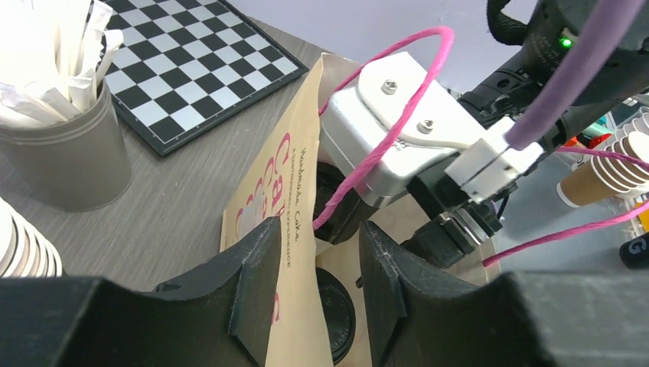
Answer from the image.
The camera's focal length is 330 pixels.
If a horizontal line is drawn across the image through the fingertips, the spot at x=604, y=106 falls above it.
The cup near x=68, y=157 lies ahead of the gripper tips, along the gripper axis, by 5 inches.
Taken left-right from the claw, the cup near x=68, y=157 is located 9 inches to the left.
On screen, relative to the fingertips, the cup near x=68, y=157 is higher.
